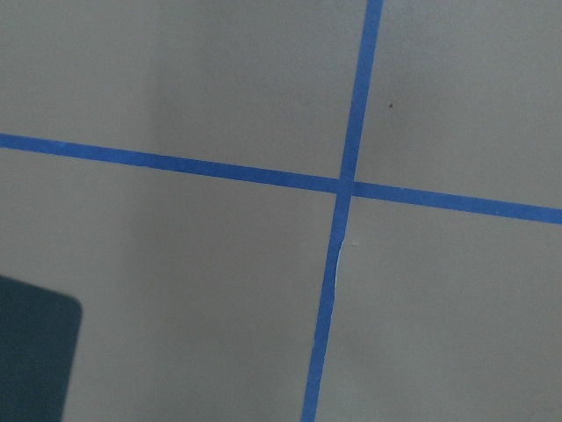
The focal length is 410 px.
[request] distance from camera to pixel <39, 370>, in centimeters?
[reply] 30.8 cm.
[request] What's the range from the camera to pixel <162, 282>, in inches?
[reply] 11.5 in.
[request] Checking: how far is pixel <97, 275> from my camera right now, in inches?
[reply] 11.7 in.
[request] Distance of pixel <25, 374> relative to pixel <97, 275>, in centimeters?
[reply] 10.1 cm.
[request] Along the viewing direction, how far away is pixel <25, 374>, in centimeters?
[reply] 31.0 cm.
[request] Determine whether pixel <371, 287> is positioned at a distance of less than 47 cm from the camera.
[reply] Yes.
